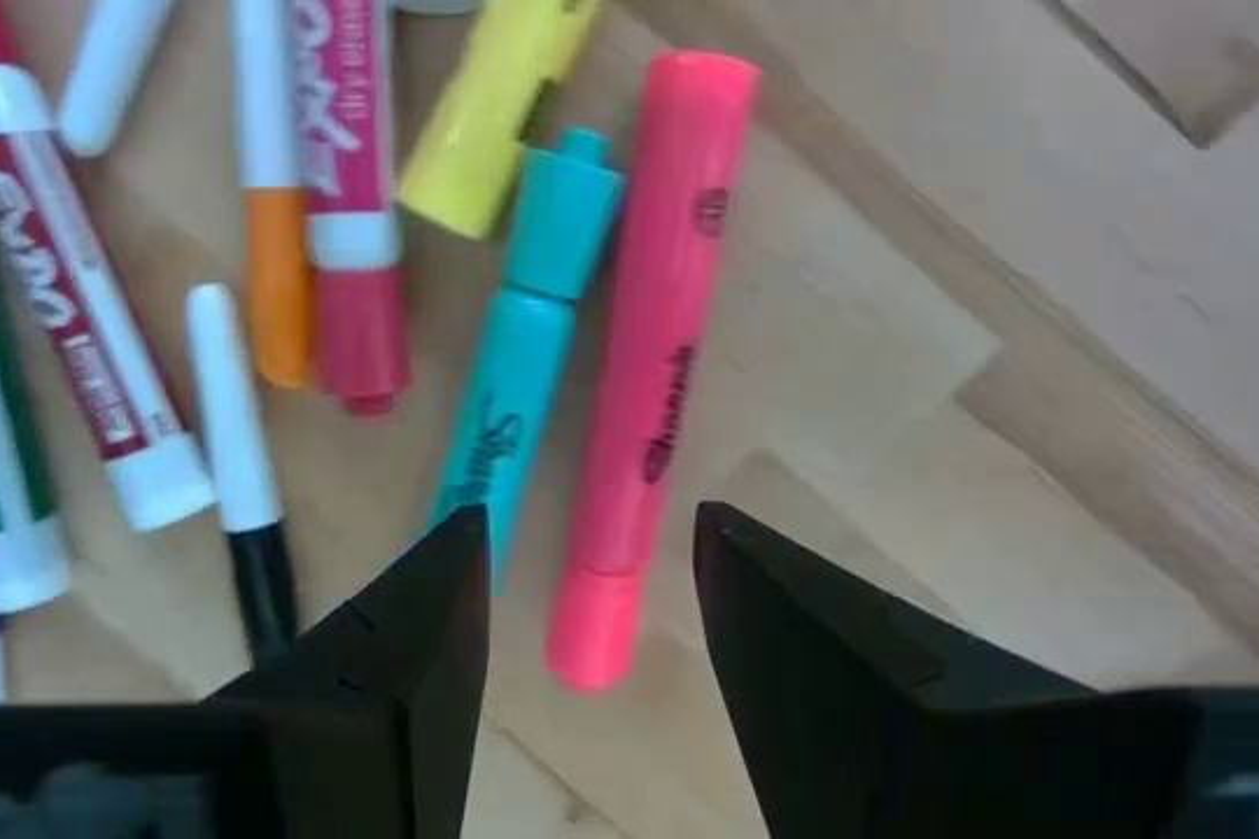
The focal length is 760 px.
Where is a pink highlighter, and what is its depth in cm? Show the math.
Location: (644, 371)
Opposite edges: (569, 685), (708, 53)
Size in the image = √((708 − 569)² + (685 − 53)²) = 647 px
Actual size ≈ 11.8 cm
Distance from the camera = focal length × actual size / size in the image = 760 × 11.8 / 647 = 13.9 cm
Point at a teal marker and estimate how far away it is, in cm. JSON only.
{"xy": [521, 383], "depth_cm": 14.3}
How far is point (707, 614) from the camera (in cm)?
10.2
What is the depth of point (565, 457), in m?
0.158
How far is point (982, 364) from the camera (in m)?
0.143
